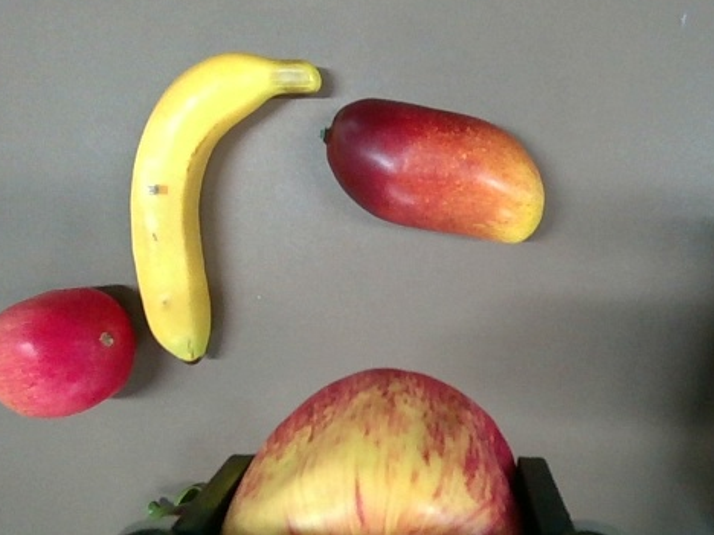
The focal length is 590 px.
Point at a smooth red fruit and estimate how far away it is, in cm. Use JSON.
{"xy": [54, 352], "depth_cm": 31.9}
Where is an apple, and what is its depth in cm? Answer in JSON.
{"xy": [373, 508], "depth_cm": 11.0}
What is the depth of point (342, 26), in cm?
34.1
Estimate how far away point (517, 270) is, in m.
0.35
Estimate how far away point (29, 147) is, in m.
0.37
